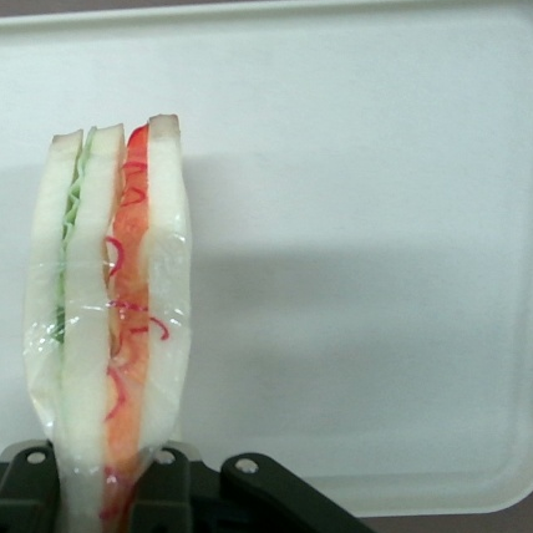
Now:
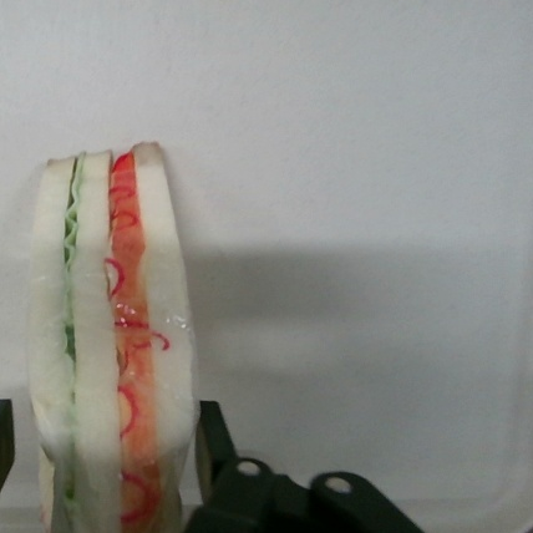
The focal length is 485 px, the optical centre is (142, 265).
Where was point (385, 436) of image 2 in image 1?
[405, 419]
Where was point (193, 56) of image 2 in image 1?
[246, 111]
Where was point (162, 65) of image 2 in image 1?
[221, 118]
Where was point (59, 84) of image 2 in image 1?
hidden
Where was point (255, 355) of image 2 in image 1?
[297, 352]
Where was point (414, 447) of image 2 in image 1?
[429, 428]
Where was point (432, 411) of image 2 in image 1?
[444, 397]
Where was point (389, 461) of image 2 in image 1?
[408, 439]
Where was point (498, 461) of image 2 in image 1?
[501, 439]
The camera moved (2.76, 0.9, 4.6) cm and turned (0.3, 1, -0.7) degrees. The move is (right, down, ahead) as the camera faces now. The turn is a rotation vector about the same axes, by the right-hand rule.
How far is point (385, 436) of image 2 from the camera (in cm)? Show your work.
Match in image 1: (405, 419)
Lens distortion: small
With the camera's turn undone = (405, 419) rotated by (-0.3, -1, 0.7) degrees = (393, 423)
Shift in y = 423 − 436 = -13 px
Pixels from centre = 423 − 265 = 158 px
Depth = (focal length × move down − pixels from centre × move ahead) ÷ shift = (485 × 0.9 − 158 × 4.6) ÷ (-13) = (436.5 − 726.8) ÷ (-13) = -290.3 ÷ (-13) = 22.3 cm
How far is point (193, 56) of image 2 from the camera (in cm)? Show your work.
Match in image 1: (246, 111)
Lens distortion: small
With the camera's turn undone = (246, 111) rotated by (-0.3, -1, 0.7) degrees = (239, 116)
Shift in y = 116 − 56 = 60 px
Pixels from centre = 116 − 265 = -149 px
Depth = (focal length × move down − pixels from centre × move ahead) ÷ shift = (485 × 0.9 − (-149) × 4.6) ÷ 60 = (436.5 − (-685.4)) ÷ 60 = 1121.9 ÷ 60 = 18.7 cm
